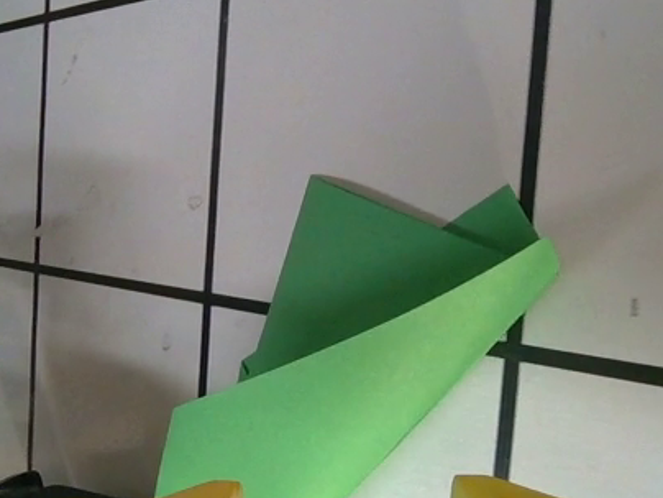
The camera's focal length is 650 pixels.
Operator: The point at (660, 18) or the point at (466, 4): which one is nearer the camera?
Robot: point at (660, 18)
Operator: Verify: the point at (588, 53) has smaller depth from the camera than the point at (155, 179). (Y/N)
Robot: Y
Operator: Would the point at (432, 296) be more than 300 millimeters from the camera in this shot? (Y/N)
Robot: N
Operator: If I'm looking through this camera, how far away is the point at (442, 451) (millimeters)? Digits only.
Robot: 158
Operator: Estimate the distance from the camera to the point at (242, 467). I need it in millimeters. Digits only.
Robot: 148
